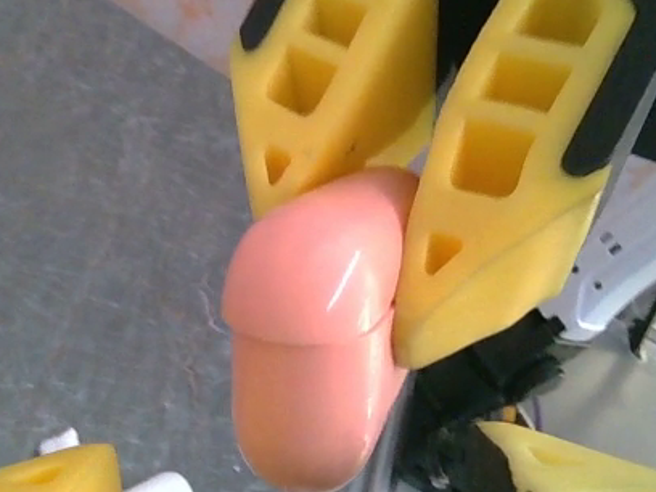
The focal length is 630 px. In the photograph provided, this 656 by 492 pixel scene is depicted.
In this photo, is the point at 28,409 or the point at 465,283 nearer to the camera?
the point at 465,283

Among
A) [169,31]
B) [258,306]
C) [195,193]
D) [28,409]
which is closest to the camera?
[258,306]

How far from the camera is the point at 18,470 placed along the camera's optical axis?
7.9 centimetres

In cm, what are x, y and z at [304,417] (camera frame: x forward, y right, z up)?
(8.7, -0.3, -2.3)

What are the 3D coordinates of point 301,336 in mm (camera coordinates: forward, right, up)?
(81, -3, -11)

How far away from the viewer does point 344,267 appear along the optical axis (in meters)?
0.081

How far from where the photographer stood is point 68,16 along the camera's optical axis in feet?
2.168

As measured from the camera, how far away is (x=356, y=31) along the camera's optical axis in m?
0.106

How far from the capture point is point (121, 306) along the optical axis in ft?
1.512

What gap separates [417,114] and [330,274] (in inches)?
2.07

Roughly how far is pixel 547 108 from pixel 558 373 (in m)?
0.408

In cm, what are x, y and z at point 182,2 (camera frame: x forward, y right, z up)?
(75.4, -17.9, 29.9)

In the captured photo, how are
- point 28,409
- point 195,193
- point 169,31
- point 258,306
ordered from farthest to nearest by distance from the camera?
point 169,31 → point 195,193 → point 28,409 → point 258,306

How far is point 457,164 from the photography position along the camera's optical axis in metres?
0.095

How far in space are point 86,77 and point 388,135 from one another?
57.4cm

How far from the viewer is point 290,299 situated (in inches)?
3.14

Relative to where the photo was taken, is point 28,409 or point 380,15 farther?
point 28,409

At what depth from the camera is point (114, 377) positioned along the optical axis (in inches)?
16.68

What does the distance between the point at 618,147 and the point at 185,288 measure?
447 millimetres

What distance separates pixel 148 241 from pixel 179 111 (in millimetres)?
193

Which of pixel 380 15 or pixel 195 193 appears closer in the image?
pixel 380 15

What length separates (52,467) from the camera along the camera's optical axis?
0.081m

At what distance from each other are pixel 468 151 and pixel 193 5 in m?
0.737
